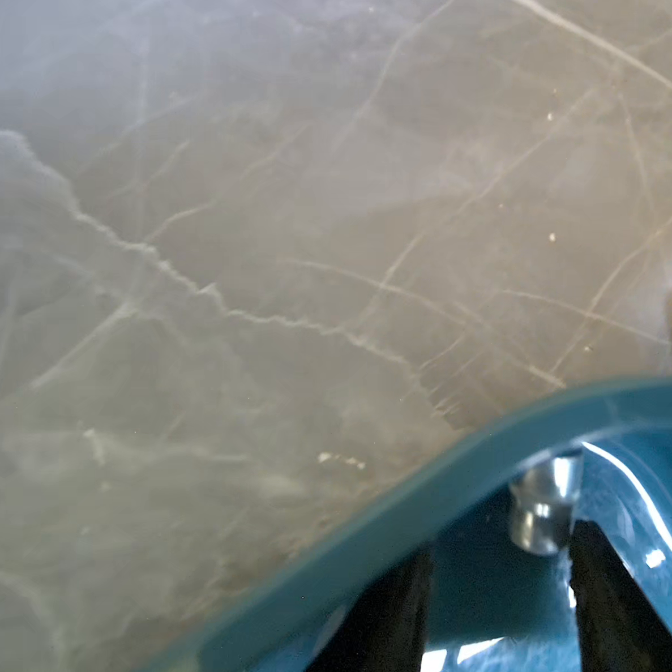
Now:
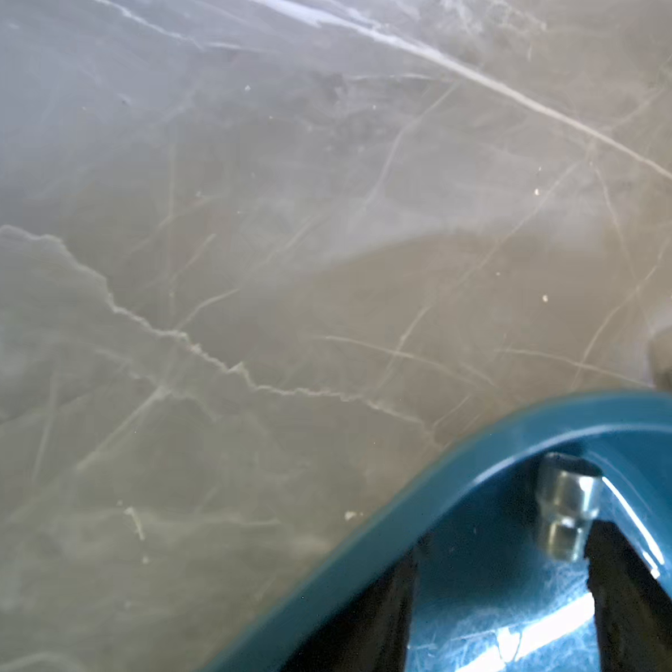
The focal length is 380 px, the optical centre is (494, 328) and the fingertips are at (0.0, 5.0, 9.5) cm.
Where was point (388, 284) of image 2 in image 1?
[376, 209]
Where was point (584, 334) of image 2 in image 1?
[594, 281]
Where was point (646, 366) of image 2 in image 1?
[663, 319]
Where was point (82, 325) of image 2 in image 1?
[43, 231]
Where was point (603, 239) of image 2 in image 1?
[622, 175]
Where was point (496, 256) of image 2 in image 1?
[500, 186]
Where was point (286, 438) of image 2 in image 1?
[259, 369]
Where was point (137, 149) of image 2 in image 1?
[106, 42]
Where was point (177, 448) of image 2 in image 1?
[141, 370]
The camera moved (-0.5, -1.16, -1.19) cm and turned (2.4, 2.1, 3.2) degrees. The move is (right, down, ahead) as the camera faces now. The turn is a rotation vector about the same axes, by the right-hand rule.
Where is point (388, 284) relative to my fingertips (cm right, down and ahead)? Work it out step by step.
Match in image 1: (376, 209)
Lens distortion: small
With the camera's turn undone = (376, 209) rotated by (-2.4, -2.1, -3.2) degrees = (356, 232)
Parallax in y = 232 − 284 = -52 px
Pixels from centre = 232 − 328 = -96 px
Depth = (focal length × move down − pixels from centre × move ahead) / parallax = (380 × (-1.16) − (-96) × (-1.19)) / (-52) = (-440.8 − 114.24) / (-52) = -555.04 / (-52) = 10.7 cm
Right of the camera = (x − centre x) × depth / focal length = (388 − 494) × 10.7 / 380 = -3.0 cm
Down from the camera = (y − centre y) × depth / focal length = (284 − 328) × 10.7 / 380 = -1.2 cm
From the fingertips = (right, down, depth) − fingertips = (-3.0, -1.2, 10.7) − (0.0, 5.0, 9.5) = (-3.0, -6.2, 1.2) cm
If I closed now, would that point be between the fingertips? no
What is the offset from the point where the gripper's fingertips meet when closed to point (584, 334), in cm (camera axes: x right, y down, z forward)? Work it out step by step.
Match in image 1: (594, 281)
Lens distortion: small, but non-square pixels can throw off triangulation
Depth ≈ 12.3 cm
Right of the camera = (x − centre x) × depth / focal length = (584 − 494) × 12.3 / 380 = 2.9 cm
Down from the camera = (y − centre y) × depth / focal length = (334 − 328) × 12.3 / 380 = 0.2 cm
From the fingertips = (right, down, depth) − fingertips = (2.9, 0.2, 12.3) − (0.0, 5.0, 9.5) = (2.9, -4.8, 2.8) cm
If I closed now, would that point be between the fingertips? no
